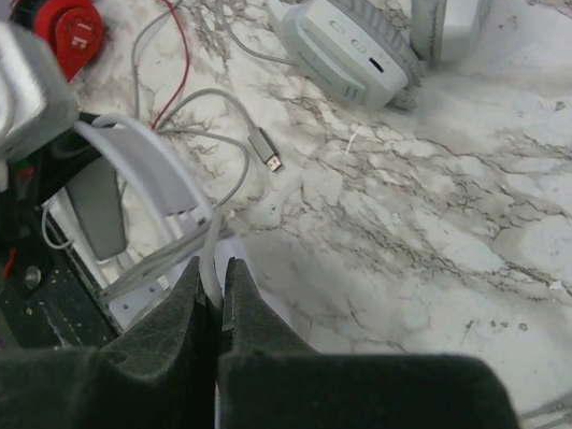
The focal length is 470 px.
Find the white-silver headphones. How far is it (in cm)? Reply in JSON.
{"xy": [349, 51], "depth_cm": 34.6}
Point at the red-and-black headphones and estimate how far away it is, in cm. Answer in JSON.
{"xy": [55, 11], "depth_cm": 54.7}
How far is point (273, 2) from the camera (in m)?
0.402
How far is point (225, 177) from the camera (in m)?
0.487
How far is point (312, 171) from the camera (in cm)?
44.0
